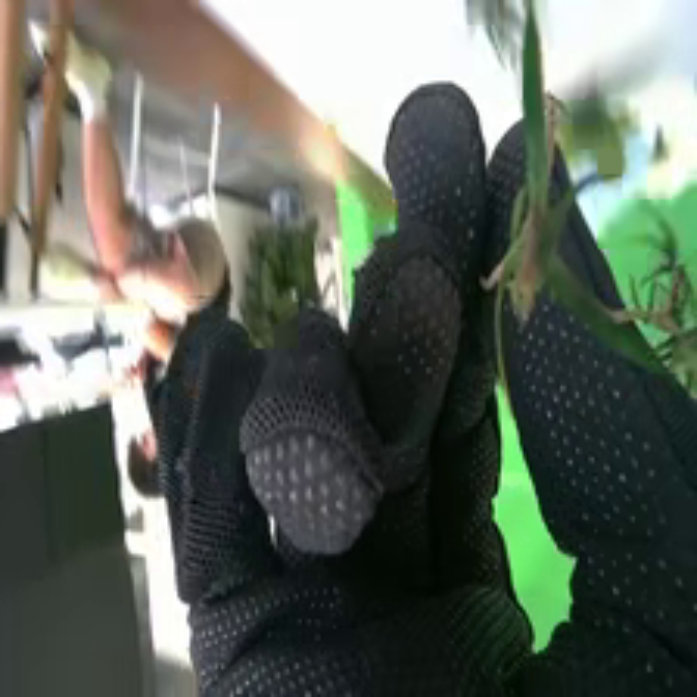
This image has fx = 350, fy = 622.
How far away does the point at (555, 564) sit from the point where this was shot (m)?
About 1.045m

How far away does the point at (278, 197) sit from the point where this was shot (m)?
About 2.893m

How far away does the point at (546, 617) sit from the point where this was shot (m)?
About 1.052m

How far away does the point at (272, 197) sit from the point where this was shot (m)?
About 2.918m

How far away does the point at (524, 508) sit from the point where this was shot (m)?
About 1.083m

How far away does the point at (536, 598) sit from the point where this was shot (m)?
About 1.062m

distance from camera to the point at (514, 502) (m)?
About 1.094m

The point at (278, 197) is how far from the point at (536, 598) (m)?
About 2.443m

